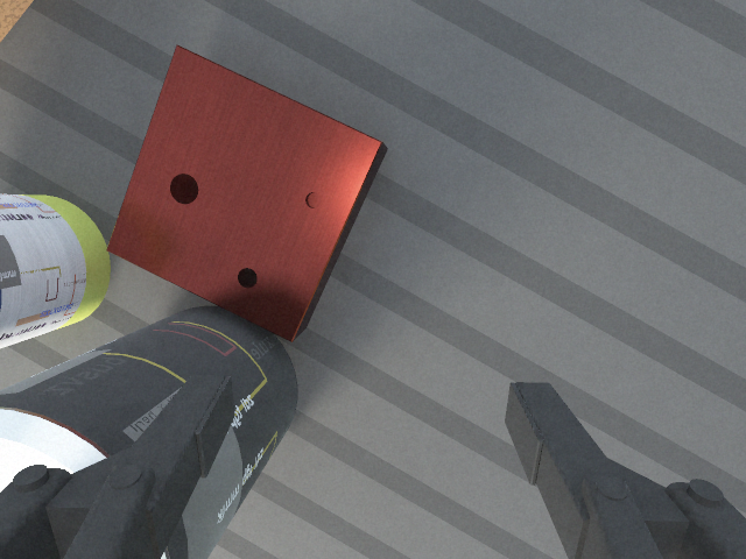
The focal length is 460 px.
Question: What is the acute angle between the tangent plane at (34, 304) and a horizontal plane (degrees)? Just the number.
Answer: 90

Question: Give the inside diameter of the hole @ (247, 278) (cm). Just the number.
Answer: 0.8

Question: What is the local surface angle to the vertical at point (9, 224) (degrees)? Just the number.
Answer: 0

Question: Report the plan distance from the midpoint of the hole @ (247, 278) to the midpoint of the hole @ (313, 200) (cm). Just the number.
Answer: 4.0

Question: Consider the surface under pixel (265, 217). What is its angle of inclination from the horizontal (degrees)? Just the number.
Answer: 0

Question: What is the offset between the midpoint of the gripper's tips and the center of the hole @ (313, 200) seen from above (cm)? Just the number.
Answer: 5.5

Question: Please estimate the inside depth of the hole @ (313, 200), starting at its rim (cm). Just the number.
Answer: 0.3

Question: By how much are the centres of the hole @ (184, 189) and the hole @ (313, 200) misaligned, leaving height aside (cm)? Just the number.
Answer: 5.0

